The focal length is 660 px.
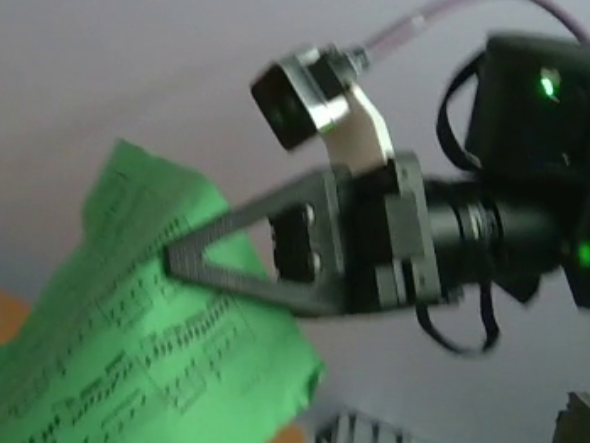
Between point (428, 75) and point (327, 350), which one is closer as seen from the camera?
point (428, 75)

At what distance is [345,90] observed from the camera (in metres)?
0.313

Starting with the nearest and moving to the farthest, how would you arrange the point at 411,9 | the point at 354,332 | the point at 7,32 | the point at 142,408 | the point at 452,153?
1. the point at 142,408
2. the point at 452,153
3. the point at 411,9
4. the point at 7,32
5. the point at 354,332

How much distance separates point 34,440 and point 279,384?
10.5 centimetres

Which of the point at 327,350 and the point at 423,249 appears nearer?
the point at 423,249

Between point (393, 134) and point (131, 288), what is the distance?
432 mm

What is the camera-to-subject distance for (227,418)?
0.921 ft

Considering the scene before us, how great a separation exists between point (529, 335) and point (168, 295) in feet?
1.812

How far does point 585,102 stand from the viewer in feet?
1.000

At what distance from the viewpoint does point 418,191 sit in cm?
28.0

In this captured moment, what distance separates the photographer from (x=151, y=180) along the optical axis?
0.990ft

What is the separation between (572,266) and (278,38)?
15.40 inches

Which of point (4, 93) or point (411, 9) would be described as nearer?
point (411, 9)

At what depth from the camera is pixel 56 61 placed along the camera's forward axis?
2.220 feet

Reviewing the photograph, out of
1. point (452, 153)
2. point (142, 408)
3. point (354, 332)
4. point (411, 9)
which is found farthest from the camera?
point (354, 332)

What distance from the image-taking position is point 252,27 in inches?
24.93

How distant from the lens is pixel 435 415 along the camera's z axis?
79.5 cm

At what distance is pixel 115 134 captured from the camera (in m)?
0.699

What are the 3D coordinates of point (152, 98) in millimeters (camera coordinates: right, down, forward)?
(-148, -128, 677)

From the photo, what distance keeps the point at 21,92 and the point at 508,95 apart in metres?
0.561

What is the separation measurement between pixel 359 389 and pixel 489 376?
0.147 metres

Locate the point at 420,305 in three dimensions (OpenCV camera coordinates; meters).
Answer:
(0.052, 0.035, 0.282)

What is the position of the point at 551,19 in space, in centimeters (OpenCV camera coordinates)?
(22.6, -17.9, 59.4)
